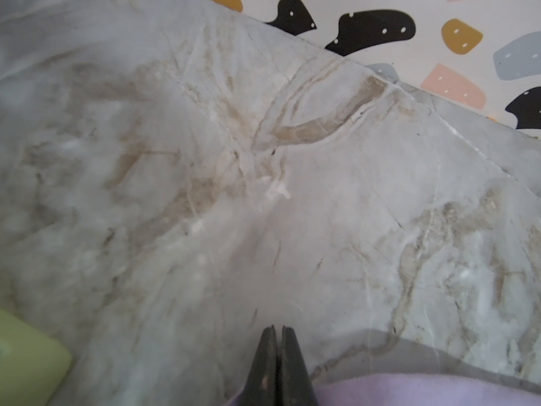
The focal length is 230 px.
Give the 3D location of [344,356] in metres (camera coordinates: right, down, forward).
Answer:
(0.033, 0.065, 0.098)

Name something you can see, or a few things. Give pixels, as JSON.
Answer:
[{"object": "pale green lattice basket", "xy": [4, 351]}]

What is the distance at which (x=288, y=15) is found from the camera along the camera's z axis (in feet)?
0.502

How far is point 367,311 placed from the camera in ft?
0.345

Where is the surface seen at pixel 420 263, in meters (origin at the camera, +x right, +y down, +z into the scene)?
(0.080, 0.030, 0.116)

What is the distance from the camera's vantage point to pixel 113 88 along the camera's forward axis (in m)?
0.114

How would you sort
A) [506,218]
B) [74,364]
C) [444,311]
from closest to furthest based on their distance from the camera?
1. [74,364]
2. [444,311]
3. [506,218]

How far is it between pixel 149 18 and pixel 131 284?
0.125m

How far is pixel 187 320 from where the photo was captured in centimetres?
9.3

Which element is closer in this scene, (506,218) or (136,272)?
(136,272)

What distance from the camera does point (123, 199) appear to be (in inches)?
4.00

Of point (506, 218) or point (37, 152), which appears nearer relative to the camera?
point (37, 152)

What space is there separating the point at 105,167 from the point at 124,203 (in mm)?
17

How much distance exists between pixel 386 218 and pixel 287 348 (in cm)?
8.1

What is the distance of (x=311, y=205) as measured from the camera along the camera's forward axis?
0.115 meters

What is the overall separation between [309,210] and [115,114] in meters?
0.100

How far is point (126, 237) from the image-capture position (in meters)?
0.098

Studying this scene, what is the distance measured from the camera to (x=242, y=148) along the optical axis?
0.383 feet
